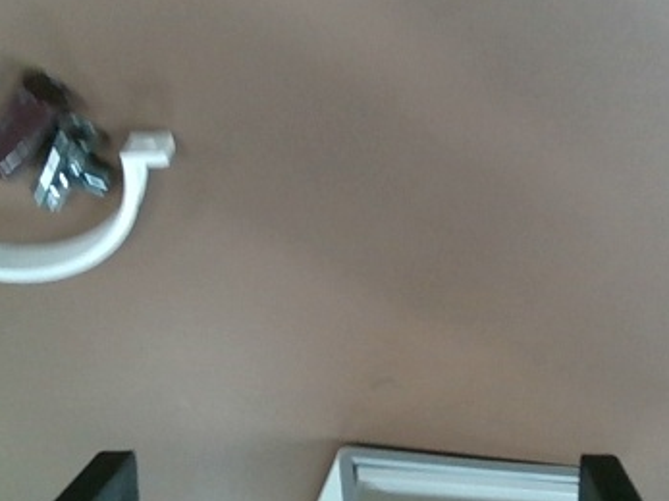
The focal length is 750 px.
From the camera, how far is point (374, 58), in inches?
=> Close to 17.1 inches.
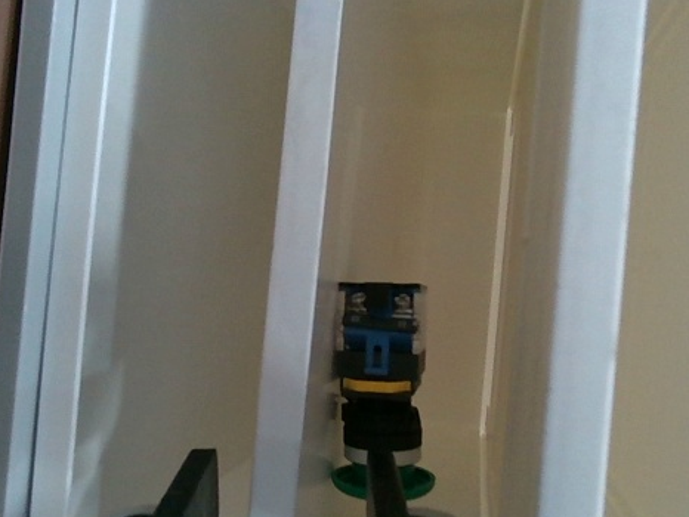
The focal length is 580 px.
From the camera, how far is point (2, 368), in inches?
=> Close to 6.1 inches.
